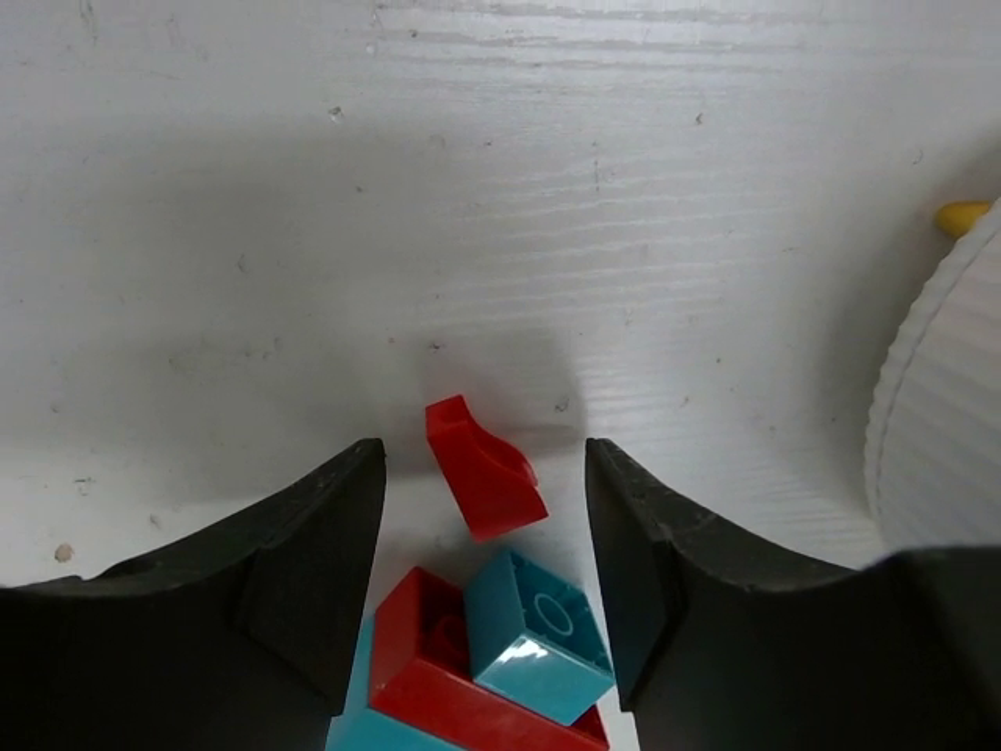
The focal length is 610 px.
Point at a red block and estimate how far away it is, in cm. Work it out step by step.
Pixel: (491, 481)
Opposite edges: (452, 398), (514, 528)
Size in the image = √((514 - 452)² + (528 - 398)²) = 144 px
Real size ≈ 3.5 cm
Depth = focal length · real size / size in the image = 610 · 3.5 / 144 = 14.8 cm
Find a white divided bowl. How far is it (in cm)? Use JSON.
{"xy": [932, 437], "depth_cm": 12.2}
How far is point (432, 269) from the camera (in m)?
0.136
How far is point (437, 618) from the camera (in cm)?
15.5
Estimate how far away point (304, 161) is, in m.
0.124
